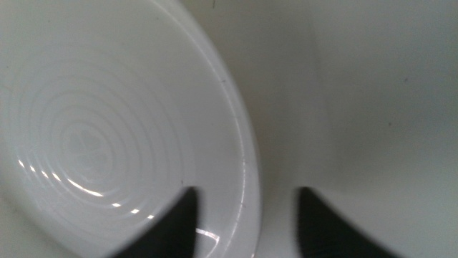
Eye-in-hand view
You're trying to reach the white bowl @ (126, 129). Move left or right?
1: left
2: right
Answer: 1
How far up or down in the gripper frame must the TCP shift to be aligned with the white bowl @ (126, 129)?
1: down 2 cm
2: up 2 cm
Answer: 2
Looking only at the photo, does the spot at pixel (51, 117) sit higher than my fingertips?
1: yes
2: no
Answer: 1
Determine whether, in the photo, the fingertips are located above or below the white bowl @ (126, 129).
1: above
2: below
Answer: 2
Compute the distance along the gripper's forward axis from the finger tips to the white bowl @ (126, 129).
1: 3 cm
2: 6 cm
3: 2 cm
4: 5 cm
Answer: 1
